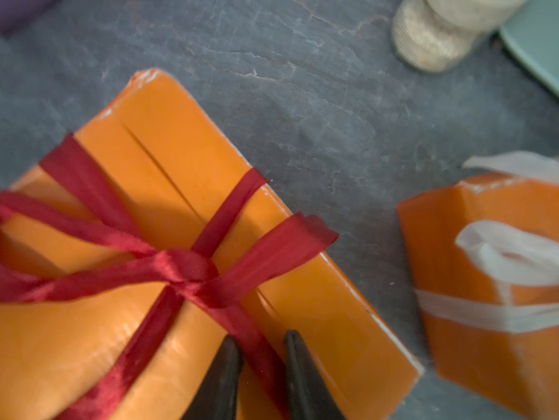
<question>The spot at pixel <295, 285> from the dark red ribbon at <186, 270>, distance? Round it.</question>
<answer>about 0.04 m</answer>
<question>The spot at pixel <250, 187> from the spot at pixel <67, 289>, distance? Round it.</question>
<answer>about 0.08 m</answer>
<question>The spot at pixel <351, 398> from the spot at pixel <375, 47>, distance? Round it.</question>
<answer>about 0.29 m</answer>
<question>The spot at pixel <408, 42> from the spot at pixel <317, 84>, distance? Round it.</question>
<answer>about 0.09 m</answer>
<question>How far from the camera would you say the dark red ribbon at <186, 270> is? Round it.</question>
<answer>about 0.09 m</answer>
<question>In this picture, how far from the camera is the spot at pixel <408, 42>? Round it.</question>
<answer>about 0.24 m</answer>
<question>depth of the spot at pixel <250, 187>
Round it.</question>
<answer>about 0.10 m</answer>
